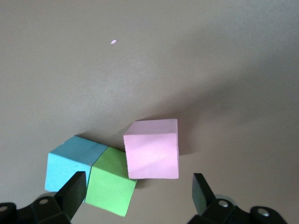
Q1. What's the actual width across the green block near (110, 181)?
A1. 59 millimeters

